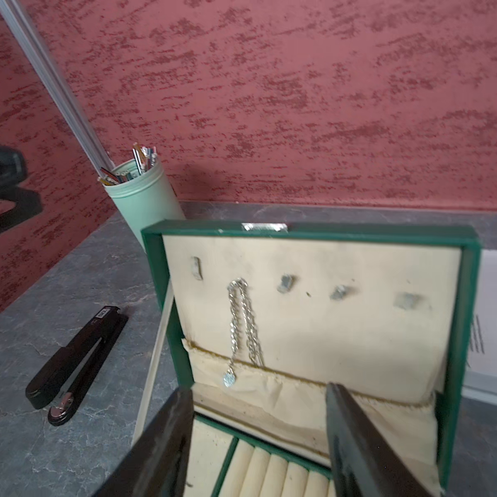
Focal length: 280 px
The left/right gap between the gripper fingers and the black stapler located at 101,332 measures 23.0 centimeters left.
The approach depth from the fingertips to the black stapler located at 101,332 is about 24.9 centimeters.
